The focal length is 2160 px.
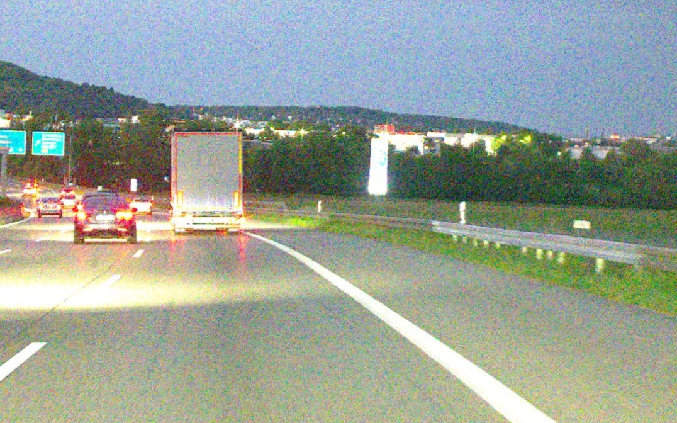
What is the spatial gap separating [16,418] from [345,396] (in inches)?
112

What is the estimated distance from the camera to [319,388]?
1664 cm

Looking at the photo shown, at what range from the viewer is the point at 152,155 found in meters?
77.7

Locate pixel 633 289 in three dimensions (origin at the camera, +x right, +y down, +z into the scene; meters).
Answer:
(4.26, 1.12, 31.30)

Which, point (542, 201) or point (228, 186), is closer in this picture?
point (542, 201)

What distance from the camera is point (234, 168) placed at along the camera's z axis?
78.0 m

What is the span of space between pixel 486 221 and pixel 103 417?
3883 centimetres

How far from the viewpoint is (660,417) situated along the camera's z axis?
14.8 metres

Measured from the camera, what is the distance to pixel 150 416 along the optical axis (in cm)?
1453

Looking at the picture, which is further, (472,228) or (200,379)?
(472,228)

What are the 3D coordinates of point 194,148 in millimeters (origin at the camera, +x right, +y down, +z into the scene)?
(-5194, -2269, 77331)

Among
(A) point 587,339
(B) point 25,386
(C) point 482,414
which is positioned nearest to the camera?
(C) point 482,414

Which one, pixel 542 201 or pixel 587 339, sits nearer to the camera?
pixel 587 339

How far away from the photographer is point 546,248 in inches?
1774

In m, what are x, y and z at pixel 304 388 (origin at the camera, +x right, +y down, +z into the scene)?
(-0.26, 1.36, 16.65)

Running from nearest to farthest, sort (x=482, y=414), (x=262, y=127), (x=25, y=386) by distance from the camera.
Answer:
1. (x=482, y=414)
2. (x=25, y=386)
3. (x=262, y=127)

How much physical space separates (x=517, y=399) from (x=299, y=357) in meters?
4.13

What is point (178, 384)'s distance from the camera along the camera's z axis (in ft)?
55.2

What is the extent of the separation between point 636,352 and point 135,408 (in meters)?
6.77

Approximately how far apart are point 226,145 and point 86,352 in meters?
58.4

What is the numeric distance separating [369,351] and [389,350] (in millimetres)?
420

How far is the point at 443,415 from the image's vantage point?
1472cm

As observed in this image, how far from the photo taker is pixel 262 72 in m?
77.9
